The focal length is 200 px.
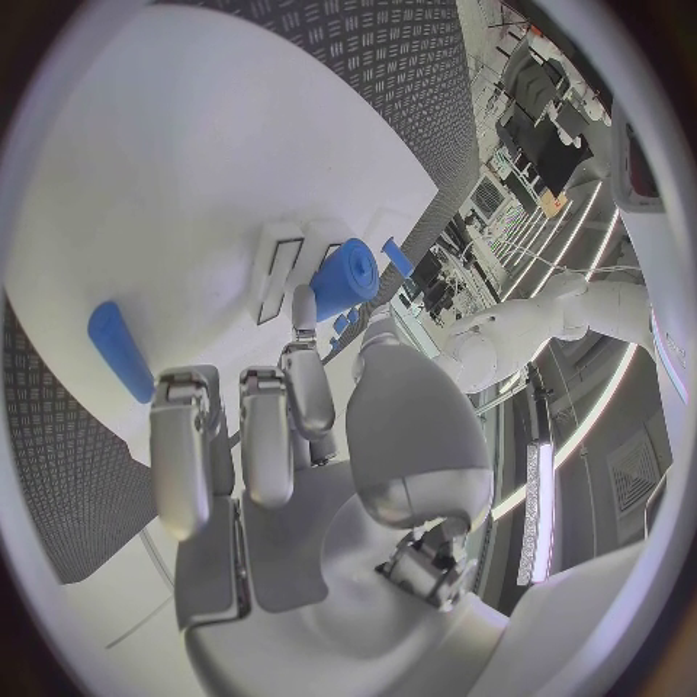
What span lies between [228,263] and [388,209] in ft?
0.496

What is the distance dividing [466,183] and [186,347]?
0.523 metres

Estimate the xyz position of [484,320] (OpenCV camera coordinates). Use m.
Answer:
(0.247, -0.038, 0.284)

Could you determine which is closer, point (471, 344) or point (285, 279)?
point (285, 279)

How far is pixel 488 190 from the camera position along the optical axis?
5.001 ft

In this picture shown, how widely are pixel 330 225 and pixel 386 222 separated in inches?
3.90

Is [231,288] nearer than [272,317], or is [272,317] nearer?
[231,288]

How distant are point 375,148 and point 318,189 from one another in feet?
0.148

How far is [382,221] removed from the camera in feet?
0.584

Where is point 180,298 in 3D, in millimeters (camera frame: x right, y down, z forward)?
(-75, -19, 73)

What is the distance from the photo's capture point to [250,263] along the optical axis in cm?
9.6

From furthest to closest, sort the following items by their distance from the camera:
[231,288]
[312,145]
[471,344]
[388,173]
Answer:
[471,344] → [388,173] → [231,288] → [312,145]

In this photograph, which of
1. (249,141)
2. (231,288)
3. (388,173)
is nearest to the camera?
(249,141)

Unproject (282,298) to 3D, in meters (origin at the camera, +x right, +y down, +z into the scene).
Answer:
(-0.038, -0.026, 0.123)

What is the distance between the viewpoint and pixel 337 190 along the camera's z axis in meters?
0.105

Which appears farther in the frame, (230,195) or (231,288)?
(231,288)

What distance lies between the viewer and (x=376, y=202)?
5.69 inches

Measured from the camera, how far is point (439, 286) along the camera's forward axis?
1.773 meters

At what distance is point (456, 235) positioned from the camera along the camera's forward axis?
621 mm

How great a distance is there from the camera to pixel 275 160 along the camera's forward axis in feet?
0.211

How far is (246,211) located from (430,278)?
6.370 feet

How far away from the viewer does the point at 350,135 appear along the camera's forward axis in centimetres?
7.9

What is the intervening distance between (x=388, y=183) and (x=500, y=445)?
8.329ft
